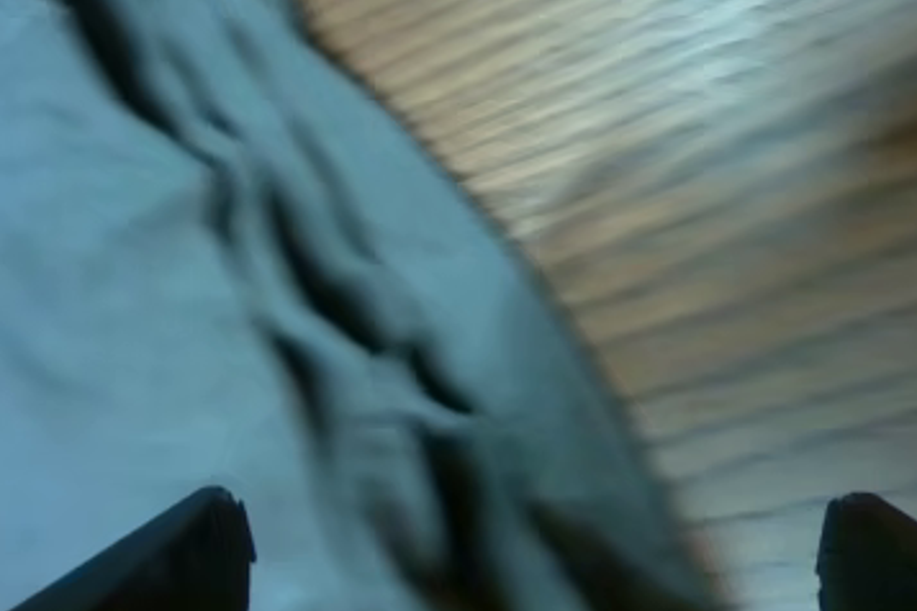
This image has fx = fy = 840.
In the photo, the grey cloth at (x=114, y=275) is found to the left of the gripper.
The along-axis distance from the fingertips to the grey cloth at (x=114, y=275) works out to 108 millimeters.
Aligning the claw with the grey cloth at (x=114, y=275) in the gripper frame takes 103 millimeters to the left and 24 millimeters down.
